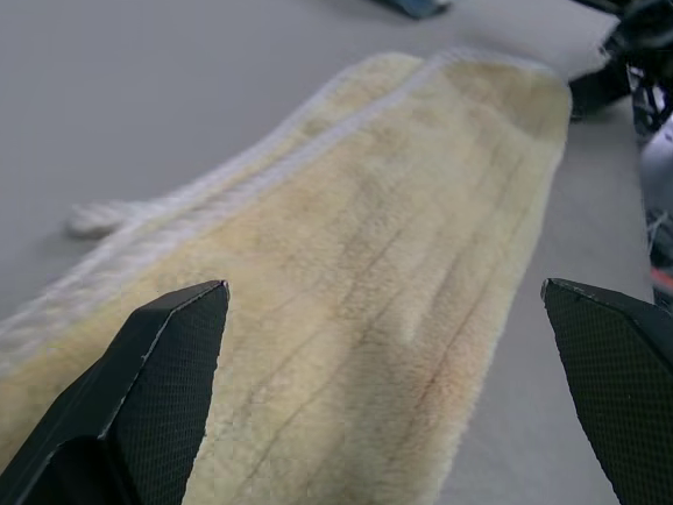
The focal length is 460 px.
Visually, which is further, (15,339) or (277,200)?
(277,200)

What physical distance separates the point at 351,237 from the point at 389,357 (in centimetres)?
4.8

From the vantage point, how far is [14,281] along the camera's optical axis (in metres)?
0.135

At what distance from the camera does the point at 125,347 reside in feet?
0.223

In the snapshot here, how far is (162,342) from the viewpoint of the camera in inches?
2.74

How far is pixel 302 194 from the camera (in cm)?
18.1

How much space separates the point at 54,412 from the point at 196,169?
138mm

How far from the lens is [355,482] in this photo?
0.379ft

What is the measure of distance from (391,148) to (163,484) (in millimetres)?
187

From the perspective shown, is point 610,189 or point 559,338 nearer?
point 559,338

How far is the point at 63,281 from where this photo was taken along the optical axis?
13.7cm

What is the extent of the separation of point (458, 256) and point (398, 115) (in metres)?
0.103

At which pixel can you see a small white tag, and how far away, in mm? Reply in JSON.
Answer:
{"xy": [100, 217], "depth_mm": 157}

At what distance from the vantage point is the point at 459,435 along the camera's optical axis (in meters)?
0.132

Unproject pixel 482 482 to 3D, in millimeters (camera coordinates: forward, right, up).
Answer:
(125, 41, -64)

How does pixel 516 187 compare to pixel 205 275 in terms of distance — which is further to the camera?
pixel 516 187

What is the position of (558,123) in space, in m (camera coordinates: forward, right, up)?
(0.295, 0.145, 0.084)

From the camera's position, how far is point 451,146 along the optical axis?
241mm
